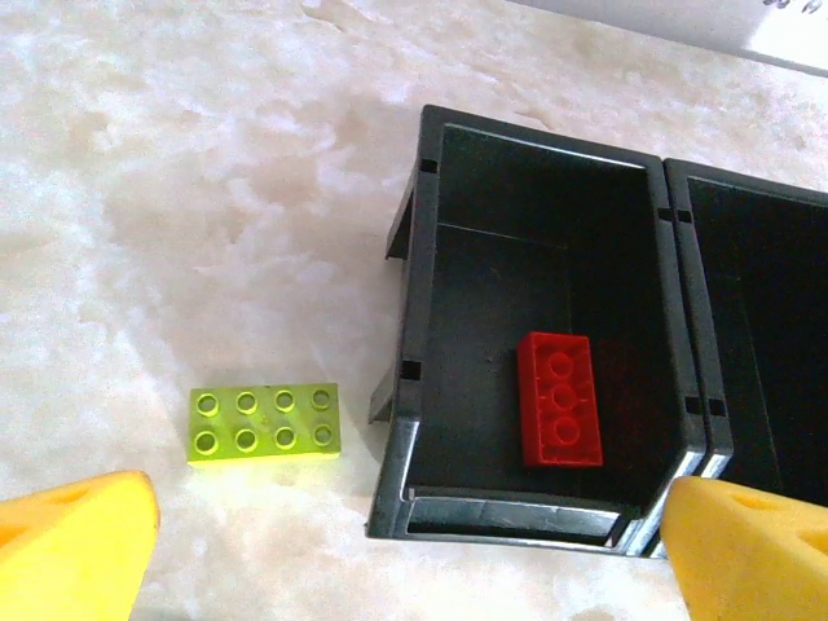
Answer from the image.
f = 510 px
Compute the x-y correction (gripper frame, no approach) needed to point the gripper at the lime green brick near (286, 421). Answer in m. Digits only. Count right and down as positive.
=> [-0.054, 0.067]
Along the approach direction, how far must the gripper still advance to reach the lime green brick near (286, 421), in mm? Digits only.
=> 110
